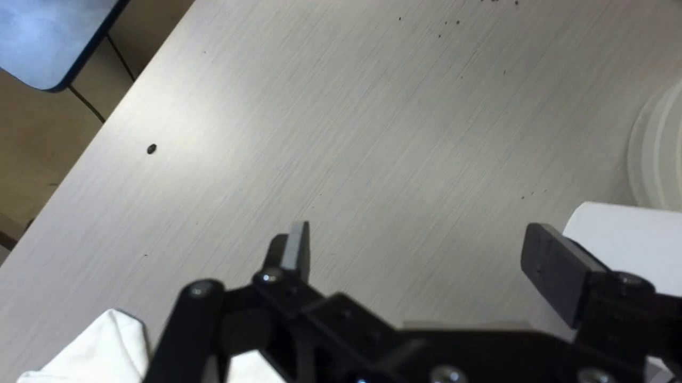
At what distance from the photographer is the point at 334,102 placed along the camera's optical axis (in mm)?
421

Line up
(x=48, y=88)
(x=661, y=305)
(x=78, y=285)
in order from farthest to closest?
(x=78, y=285)
(x=48, y=88)
(x=661, y=305)

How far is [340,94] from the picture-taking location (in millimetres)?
421

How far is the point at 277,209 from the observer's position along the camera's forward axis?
418 millimetres

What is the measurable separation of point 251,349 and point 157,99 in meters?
0.359

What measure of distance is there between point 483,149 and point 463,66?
0.094 metres

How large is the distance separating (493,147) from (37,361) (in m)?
0.530

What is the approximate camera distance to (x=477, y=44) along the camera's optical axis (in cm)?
43.1

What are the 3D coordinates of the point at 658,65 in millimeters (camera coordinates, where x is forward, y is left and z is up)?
(452, -366, 148)

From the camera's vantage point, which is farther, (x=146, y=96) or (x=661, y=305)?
(x=146, y=96)

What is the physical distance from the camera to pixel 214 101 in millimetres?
408

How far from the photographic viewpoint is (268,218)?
417 millimetres

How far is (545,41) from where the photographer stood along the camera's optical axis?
43.8 centimetres

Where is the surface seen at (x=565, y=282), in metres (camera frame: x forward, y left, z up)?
(0.133, -0.076, -0.030)

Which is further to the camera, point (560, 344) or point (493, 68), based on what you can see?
point (493, 68)

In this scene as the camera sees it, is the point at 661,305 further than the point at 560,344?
Yes

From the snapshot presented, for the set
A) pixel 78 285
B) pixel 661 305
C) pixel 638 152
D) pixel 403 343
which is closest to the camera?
pixel 403 343

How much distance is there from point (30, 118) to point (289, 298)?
1.557m

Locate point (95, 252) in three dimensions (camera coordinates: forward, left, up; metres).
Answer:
(0.398, 0.251, -0.061)

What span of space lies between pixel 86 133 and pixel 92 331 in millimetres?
1134

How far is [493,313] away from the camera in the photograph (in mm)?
449

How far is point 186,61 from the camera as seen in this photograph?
0.403 m

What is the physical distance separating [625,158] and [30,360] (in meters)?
0.681
